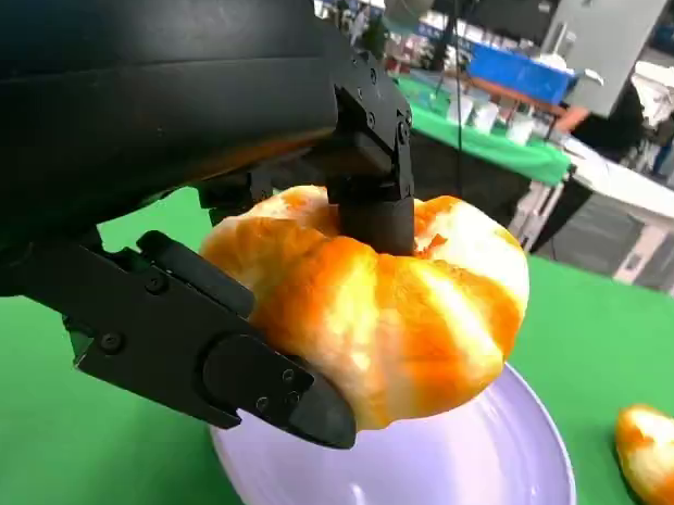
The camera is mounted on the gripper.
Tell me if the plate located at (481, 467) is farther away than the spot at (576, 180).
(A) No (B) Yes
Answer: A
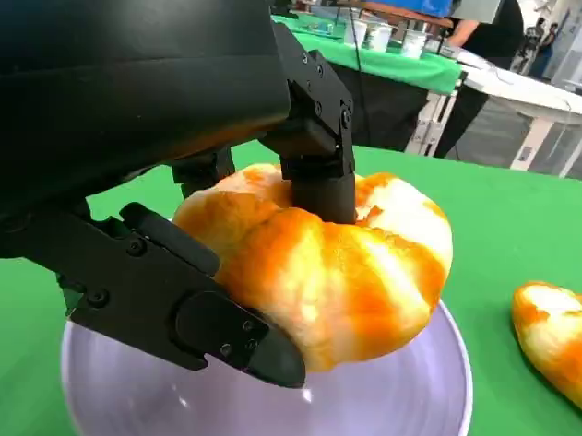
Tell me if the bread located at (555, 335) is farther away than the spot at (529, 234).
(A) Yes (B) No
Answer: B
